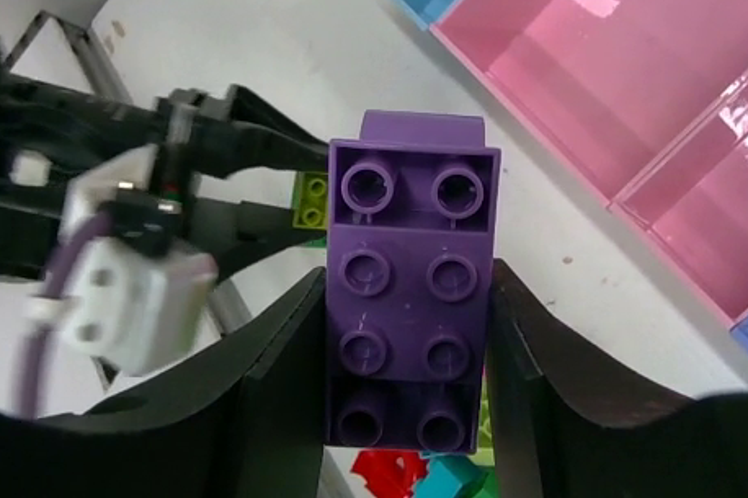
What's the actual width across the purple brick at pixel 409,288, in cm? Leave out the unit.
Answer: 3.1
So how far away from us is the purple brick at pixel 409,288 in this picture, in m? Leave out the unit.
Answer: 0.124
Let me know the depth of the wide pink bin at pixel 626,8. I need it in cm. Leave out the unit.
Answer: 39.1
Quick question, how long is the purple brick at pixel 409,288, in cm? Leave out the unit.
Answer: 6.7
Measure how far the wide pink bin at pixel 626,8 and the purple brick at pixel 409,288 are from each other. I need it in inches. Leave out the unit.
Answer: 12.7
